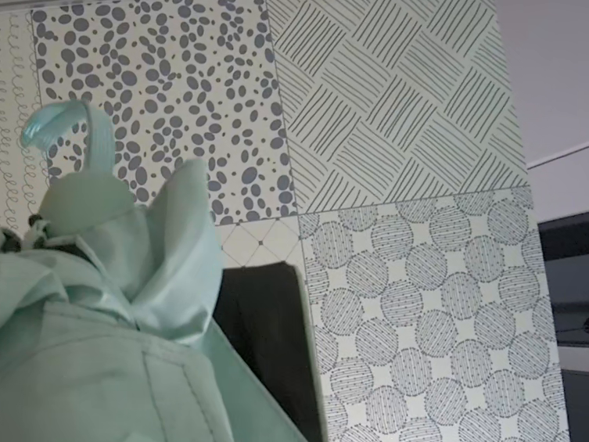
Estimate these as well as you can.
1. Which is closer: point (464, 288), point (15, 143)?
point (15, 143)
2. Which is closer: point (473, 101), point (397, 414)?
point (397, 414)
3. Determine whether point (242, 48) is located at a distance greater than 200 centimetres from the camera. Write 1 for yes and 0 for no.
0
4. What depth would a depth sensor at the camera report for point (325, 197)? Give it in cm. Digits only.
80.7
